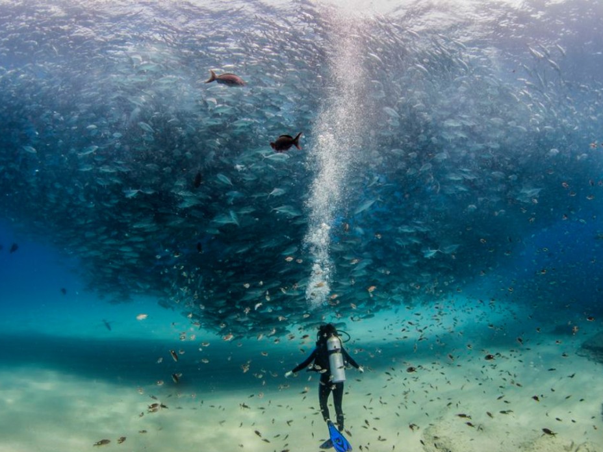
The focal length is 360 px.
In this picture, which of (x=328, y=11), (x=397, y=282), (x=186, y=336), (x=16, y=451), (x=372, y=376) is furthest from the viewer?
(x=186, y=336)

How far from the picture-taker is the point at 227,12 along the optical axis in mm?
12113

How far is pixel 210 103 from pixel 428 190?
450 inches

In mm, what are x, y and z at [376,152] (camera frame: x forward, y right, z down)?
(15007, 3064, -3022)

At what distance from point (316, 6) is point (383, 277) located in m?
11.8

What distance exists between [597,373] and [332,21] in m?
14.9

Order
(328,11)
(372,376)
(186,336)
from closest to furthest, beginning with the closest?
(328,11)
(372,376)
(186,336)

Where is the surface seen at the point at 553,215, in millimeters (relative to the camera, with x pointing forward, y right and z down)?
(25202, 17147, -680)

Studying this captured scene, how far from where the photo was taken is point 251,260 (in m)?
14.8

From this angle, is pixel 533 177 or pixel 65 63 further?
pixel 533 177

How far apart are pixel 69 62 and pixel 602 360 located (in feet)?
74.9

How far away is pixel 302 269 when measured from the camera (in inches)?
676

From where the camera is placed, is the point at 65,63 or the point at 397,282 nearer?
the point at 65,63

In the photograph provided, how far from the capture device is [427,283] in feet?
74.7

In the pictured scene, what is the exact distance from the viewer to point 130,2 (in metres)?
12.1

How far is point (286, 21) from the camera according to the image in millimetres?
12179

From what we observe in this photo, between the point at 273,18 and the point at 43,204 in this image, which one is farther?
the point at 43,204

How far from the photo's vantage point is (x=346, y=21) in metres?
12.3

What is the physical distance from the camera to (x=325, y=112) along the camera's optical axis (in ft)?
45.6

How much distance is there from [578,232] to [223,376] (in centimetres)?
3916

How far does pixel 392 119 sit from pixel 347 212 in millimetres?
5822

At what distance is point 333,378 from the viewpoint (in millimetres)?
7875

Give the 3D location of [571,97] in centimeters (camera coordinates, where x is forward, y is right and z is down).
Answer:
(1684, 1224, -582)
